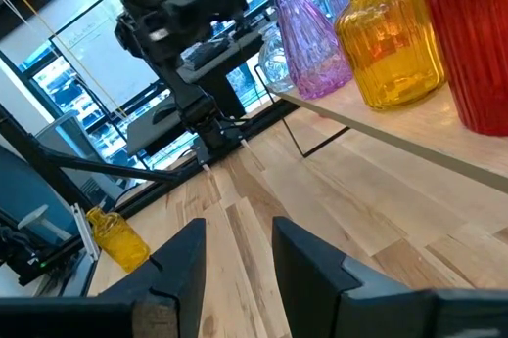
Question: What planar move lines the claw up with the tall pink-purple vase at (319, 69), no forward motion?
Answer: right 103 millimetres, up 45 millimetres

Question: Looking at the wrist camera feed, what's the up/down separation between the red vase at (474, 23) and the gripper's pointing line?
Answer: up 71 millimetres

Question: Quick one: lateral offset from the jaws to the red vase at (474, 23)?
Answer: right 111 millimetres

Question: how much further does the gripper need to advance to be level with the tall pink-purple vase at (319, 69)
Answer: 255 millimetres

